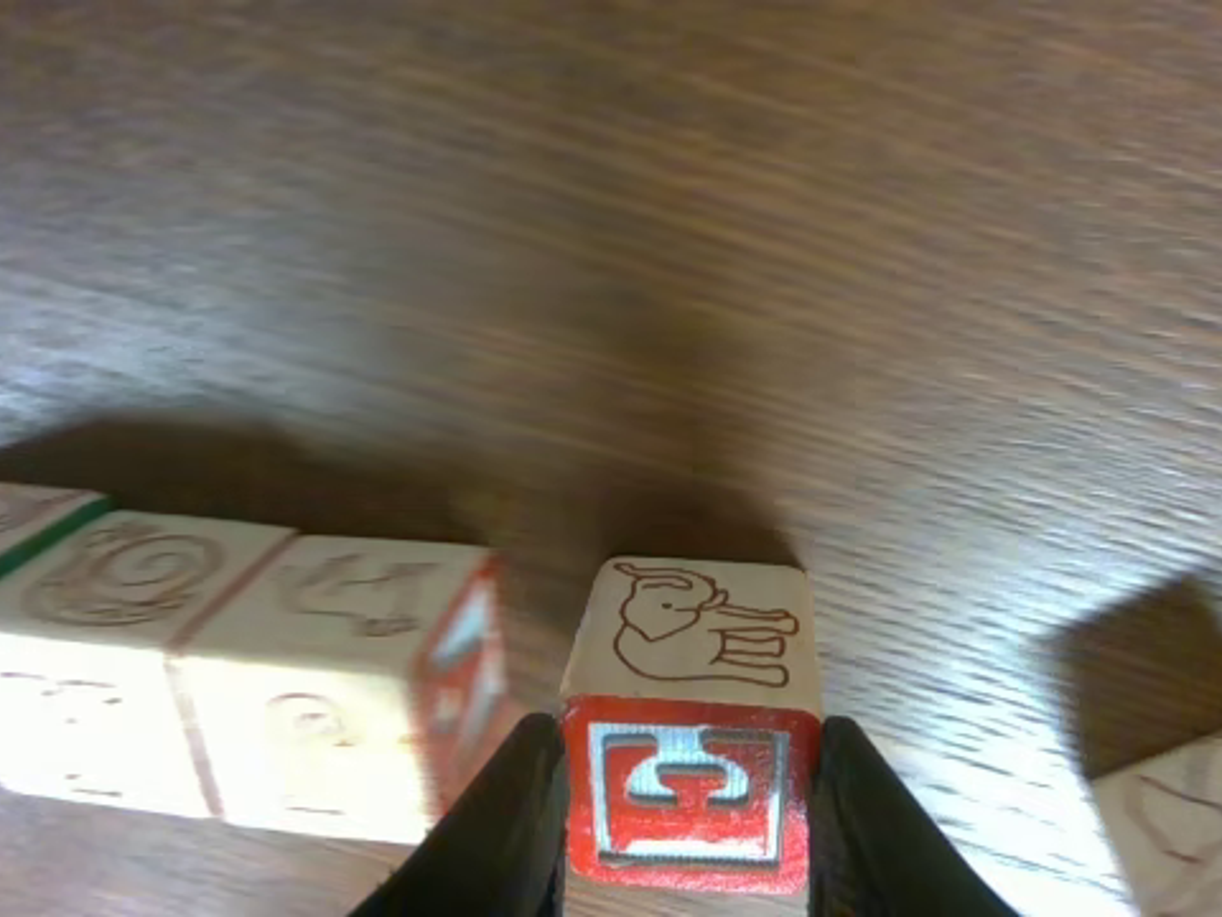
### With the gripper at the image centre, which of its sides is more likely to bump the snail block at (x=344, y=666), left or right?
left

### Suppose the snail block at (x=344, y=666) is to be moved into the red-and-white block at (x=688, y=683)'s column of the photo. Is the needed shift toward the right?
yes

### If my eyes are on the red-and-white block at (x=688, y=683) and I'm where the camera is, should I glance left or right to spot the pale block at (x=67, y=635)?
left

